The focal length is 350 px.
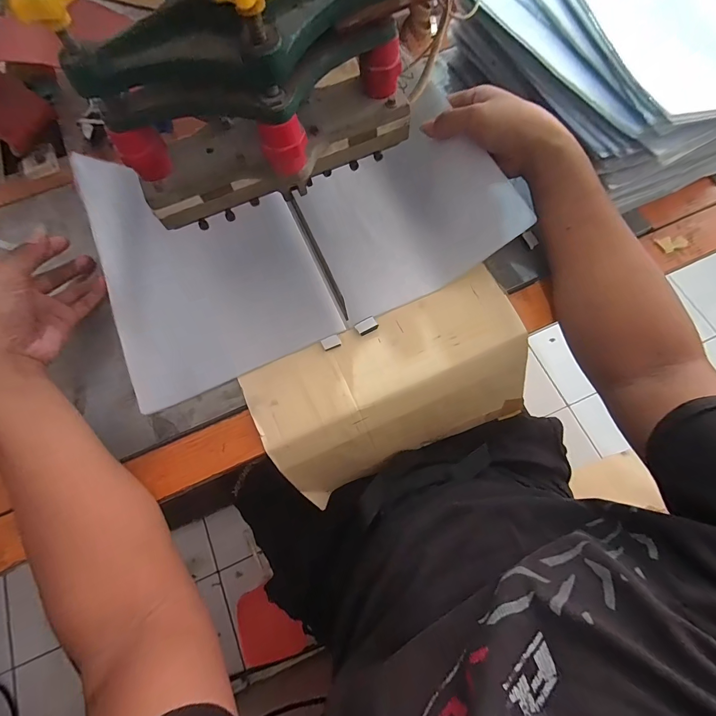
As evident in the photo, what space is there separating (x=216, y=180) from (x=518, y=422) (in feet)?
1.502

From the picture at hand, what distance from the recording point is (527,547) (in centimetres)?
30.1

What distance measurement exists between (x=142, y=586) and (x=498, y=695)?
0.273m

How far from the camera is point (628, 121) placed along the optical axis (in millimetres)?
341

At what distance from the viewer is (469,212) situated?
1.322 ft

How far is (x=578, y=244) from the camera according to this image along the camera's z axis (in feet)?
1.156

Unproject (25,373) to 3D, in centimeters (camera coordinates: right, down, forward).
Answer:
(-29.0, 1.3, 30.8)

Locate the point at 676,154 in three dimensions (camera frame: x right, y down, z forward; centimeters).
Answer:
(30.3, -19.3, 33.6)

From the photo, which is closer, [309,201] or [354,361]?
[354,361]

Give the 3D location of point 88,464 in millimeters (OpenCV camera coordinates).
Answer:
(-238, 94, 312)

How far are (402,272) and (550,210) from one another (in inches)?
6.37

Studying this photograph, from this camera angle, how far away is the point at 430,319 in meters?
0.394

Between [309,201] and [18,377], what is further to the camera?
[309,201]

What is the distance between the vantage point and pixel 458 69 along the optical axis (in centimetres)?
51.2

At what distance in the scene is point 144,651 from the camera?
0.864 ft

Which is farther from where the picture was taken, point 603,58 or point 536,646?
point 603,58

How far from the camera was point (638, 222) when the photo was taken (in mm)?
426

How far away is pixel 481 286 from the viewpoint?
0.401 meters

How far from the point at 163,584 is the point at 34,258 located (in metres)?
0.320

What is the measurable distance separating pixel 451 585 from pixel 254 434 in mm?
224

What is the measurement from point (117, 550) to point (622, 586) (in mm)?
372

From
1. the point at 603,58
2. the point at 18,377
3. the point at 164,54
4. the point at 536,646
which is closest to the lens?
the point at 536,646

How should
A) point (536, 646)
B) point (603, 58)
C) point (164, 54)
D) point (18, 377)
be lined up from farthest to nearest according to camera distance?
point (603, 58) → point (18, 377) → point (164, 54) → point (536, 646)
